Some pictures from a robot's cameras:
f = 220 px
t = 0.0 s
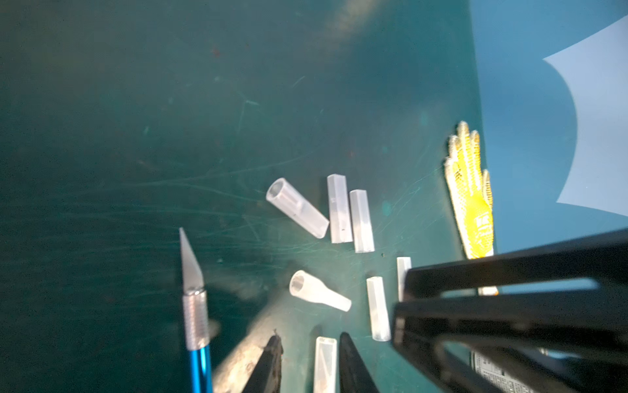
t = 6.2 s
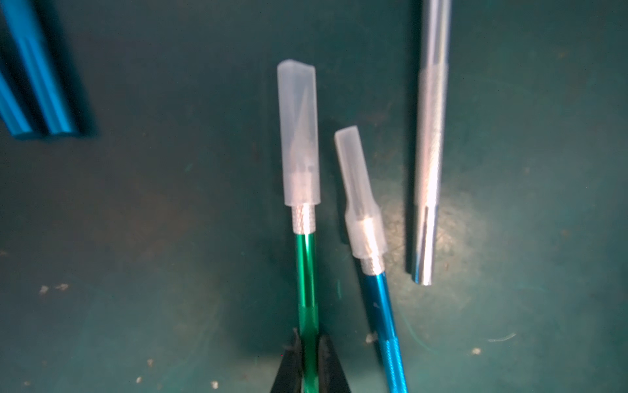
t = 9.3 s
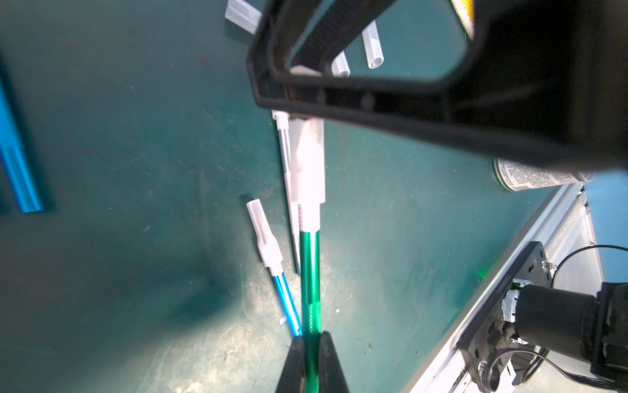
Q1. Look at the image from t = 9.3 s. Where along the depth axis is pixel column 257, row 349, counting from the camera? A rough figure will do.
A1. 142 mm

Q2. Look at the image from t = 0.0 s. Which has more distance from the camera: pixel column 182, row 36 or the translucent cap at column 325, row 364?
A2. the translucent cap at column 325, row 364

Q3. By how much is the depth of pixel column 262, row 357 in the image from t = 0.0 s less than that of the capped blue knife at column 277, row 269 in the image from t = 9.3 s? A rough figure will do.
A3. 67 mm

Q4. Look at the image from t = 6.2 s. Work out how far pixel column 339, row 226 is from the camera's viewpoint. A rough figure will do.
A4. 83 mm

